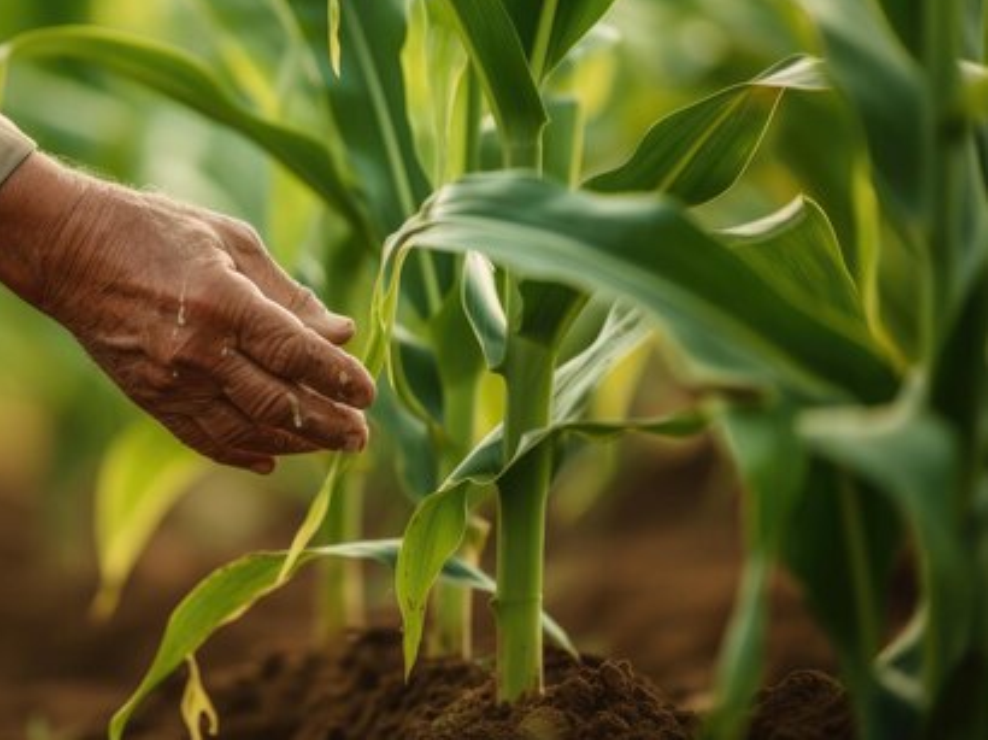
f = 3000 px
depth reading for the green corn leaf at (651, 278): 1.15 meters
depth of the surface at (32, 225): 1.28 meters
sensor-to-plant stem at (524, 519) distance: 1.38 meters
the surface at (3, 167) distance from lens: 1.27 meters
